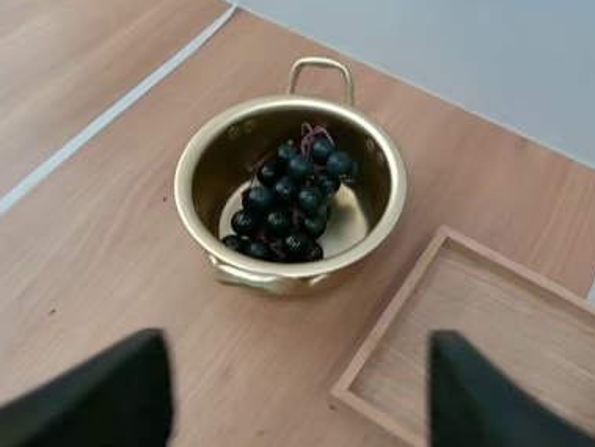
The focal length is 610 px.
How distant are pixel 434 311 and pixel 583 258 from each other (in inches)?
5.50

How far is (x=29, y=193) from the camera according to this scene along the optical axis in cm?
53.0

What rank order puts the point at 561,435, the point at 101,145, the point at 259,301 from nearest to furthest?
the point at 561,435 → the point at 259,301 → the point at 101,145

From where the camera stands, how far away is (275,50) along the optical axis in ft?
2.045

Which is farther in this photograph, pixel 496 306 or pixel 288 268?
pixel 496 306

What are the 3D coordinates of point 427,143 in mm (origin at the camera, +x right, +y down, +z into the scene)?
(120, -74, 550)

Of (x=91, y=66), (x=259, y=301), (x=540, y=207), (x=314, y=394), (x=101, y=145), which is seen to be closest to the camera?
(x=314, y=394)

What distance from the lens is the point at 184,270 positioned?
19.10 inches

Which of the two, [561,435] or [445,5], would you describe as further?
[445,5]

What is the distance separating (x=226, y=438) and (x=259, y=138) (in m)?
0.228

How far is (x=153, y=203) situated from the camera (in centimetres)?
52.2

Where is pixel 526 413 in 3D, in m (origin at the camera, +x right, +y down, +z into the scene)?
(0.032, 0.027, 0.084)

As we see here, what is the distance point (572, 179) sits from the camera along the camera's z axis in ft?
1.713

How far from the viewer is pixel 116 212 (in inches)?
20.38

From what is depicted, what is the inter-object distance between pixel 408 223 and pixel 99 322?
0.248m

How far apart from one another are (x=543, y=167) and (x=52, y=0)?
1.770 ft

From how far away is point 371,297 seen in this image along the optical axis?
467 millimetres

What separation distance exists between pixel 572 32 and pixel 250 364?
34.7 centimetres

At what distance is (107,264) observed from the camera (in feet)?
1.608

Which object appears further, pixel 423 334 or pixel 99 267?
pixel 99 267

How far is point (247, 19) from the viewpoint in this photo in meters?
0.651

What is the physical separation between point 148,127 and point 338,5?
0.692ft

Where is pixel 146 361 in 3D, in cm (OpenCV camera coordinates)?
(-2.7, 2.5, 11.5)
